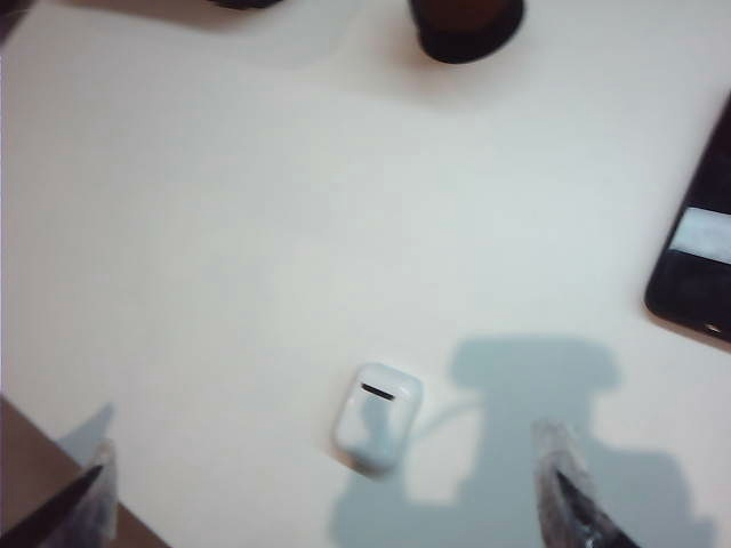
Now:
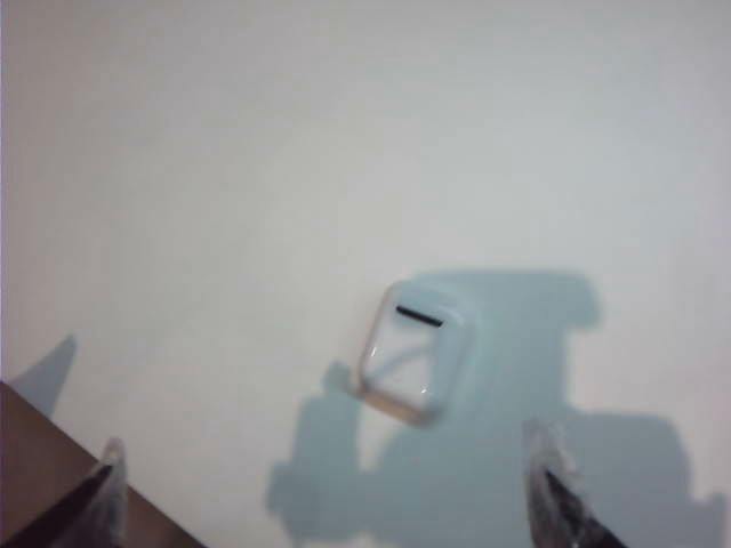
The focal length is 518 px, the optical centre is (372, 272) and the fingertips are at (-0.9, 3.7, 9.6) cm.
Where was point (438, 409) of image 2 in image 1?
[390, 464]
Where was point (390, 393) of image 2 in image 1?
[355, 451]
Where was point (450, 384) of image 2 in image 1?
[400, 445]
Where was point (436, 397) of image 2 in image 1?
[390, 455]
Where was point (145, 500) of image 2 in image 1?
[149, 531]
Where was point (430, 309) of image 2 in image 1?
[385, 386]
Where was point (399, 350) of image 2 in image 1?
[363, 417]
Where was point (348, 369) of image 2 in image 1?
[323, 433]
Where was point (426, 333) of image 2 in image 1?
[383, 405]
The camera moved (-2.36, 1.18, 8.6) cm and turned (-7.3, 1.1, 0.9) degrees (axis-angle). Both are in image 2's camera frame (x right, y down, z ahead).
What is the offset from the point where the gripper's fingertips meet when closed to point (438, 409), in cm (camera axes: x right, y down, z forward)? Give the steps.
In image 1: (390, 464)
Lens distortion: small
With the camera's turn undone = (390, 464) rotated by (7.3, -1.1, -0.9) degrees = (382, 392)
Parallax in x = 382 - 438 = -56 px
Pixels from centre = 382 - 372 = 10 px
Depth = (focal length * move right - pixels from centre * move ahead) / parallax = (518 * (-2.36) - 10 * 8.6) / (-56) = (-1222.48 - 86) / (-56) = -1308.48 / (-56) = 23.4 cm
Right of the camera = (x - centre x) * depth / focal length = (438 - 372) * 23.4 / 518 = 3.0 cm
Down from the camera = (y - centre y) * depth / focal length = (409 - 272) * 23.4 / 518 = 6.2 cm
From the fingertips = (right, down, depth) - fingertips = (3.0, 6.2, 23.4) - (-0.9, 3.7, 9.6) = (3.9, 2.5, 13.8) cm
Would closing now pinch that exact spot? no
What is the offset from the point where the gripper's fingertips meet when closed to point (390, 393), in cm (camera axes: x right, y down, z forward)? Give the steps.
In image 1: (355, 451)
Lens distortion: small
With the camera's turn undone = (355, 451) rotated by (7.3, -1.1, -0.9) degrees = (348, 380)
Parallax in x = 348 - 390 = -42 px
Pixels from centre = 348 - 372 = -24 px
Depth = (focal length * move right - pixels from centre * move ahead) / parallax = (518 * (-2.36) - (-24) * 8.6) / (-42) = (-1222.48 - (-206.4)) / (-42) = -1016.08 / (-42) = 24.2 cm
Right of the camera = (x - centre x) * depth / focal length = (390 - 372) * 24.2 / 518 = 0.8 cm
Down from the camera = (y - centre y) * depth / focal length = (393 - 272) * 24.2 / 518 = 5.7 cm
From the fingertips = (right, down, depth) - fingertips = (0.8, 5.7, 24.2) - (-0.9, 3.7, 9.6) = (1.7, 2.0, 14.6) cm
Would closing now pinch that exact spot? no
